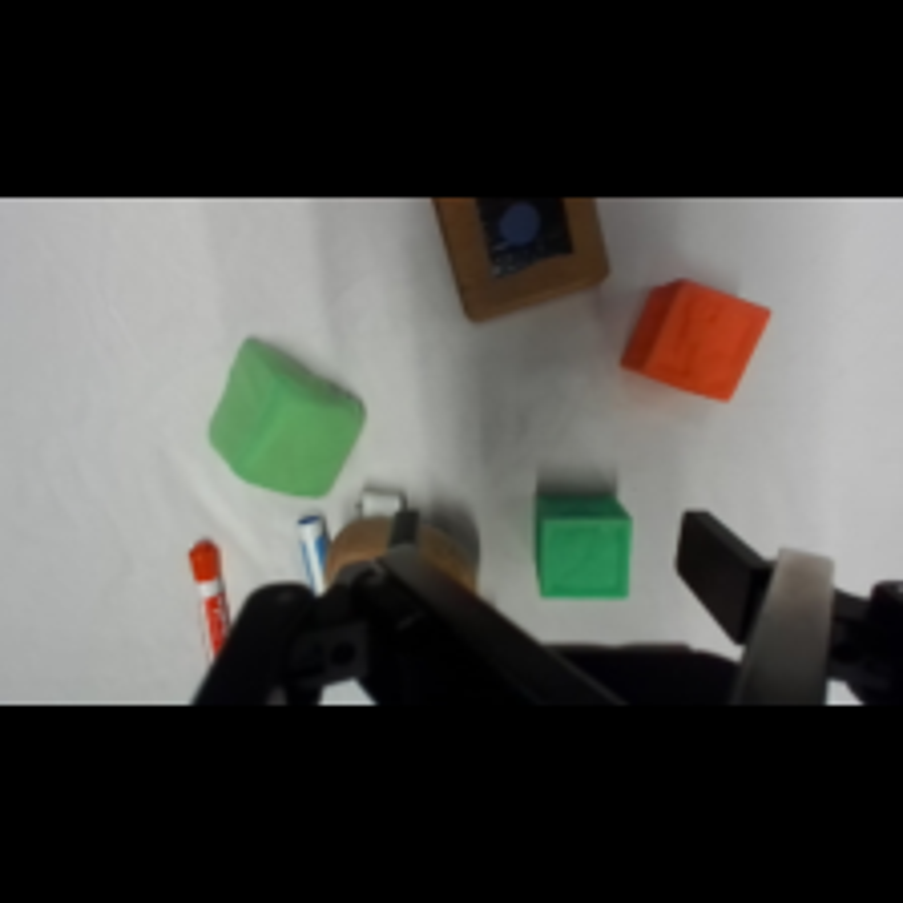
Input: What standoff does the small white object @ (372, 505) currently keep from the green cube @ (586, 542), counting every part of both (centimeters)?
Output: 9.0
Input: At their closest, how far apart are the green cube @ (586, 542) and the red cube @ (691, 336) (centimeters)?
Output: 8.0
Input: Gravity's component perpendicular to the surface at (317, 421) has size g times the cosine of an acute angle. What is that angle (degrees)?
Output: 39
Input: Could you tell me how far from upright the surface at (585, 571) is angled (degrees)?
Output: 88
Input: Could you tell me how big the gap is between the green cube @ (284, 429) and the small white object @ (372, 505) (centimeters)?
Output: 2.4
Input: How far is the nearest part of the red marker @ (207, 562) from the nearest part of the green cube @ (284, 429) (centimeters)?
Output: 8.0
